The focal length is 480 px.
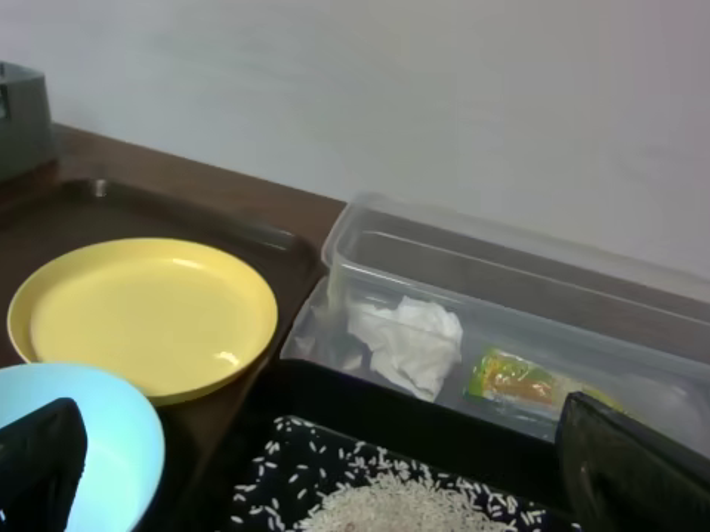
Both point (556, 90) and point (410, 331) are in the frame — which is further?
point (556, 90)

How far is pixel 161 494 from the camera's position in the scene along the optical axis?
23.9cm

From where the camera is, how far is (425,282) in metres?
0.419

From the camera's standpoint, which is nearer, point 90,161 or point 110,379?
point 110,379

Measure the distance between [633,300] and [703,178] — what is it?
9.45 inches

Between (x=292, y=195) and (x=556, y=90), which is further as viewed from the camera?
(x=292, y=195)

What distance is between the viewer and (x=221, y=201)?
561mm

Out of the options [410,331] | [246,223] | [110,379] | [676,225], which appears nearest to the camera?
[110,379]

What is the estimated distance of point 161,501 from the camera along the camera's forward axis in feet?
0.768

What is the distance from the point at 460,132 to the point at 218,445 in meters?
0.449

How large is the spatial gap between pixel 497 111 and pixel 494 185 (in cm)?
8.5

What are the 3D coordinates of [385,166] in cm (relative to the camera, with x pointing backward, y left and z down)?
(-60.4, -3.7, -12.4)

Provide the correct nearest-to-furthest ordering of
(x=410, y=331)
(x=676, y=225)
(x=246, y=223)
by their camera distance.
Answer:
(x=410, y=331), (x=246, y=223), (x=676, y=225)

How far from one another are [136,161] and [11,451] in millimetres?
616

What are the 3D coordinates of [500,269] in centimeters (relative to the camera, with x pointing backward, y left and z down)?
(-40.1, -11.7, 0.3)

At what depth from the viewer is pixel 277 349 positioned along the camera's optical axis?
337mm

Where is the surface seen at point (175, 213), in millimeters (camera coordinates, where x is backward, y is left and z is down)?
(-500, 193, -56)

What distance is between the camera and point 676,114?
517 mm

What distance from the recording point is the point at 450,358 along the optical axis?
35.3cm

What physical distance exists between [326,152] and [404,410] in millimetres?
399

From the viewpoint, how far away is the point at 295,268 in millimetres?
462

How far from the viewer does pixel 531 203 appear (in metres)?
0.587

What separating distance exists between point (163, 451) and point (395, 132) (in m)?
0.466
